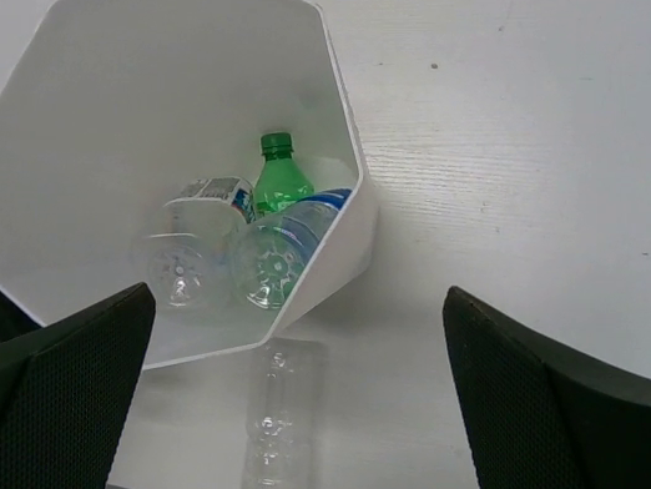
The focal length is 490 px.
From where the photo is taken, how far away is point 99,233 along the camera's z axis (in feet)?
1.101

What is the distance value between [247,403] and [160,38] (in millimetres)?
367

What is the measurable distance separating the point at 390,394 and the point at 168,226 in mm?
269

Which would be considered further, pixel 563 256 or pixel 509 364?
pixel 563 256

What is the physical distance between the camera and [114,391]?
12.3 cm

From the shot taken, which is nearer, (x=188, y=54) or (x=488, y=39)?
(x=188, y=54)

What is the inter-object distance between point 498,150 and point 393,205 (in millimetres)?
114

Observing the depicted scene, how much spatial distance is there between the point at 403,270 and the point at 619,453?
428 mm

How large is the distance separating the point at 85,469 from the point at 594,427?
103 millimetres

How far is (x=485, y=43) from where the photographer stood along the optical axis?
48.9 cm

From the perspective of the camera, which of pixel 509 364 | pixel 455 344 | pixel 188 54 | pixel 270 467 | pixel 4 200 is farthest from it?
pixel 270 467

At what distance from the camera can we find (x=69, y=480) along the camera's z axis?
102 mm

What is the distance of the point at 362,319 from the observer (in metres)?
0.494

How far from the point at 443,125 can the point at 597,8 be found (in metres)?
0.180

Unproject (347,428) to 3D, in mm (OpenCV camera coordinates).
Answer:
(22, 184, 488)

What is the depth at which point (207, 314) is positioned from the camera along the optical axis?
0.329m

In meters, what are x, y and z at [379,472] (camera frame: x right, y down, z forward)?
(0.053, 0.222, 0.477)

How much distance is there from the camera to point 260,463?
0.491 meters

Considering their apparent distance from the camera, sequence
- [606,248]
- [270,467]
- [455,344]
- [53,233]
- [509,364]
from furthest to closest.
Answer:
[270,467]
[606,248]
[53,233]
[455,344]
[509,364]

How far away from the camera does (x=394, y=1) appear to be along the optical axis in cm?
51.5

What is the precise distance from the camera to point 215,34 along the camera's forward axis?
0.307 m

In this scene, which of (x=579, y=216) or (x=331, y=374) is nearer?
(x=579, y=216)

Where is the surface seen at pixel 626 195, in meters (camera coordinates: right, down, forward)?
(0.274, -0.045, 0.445)
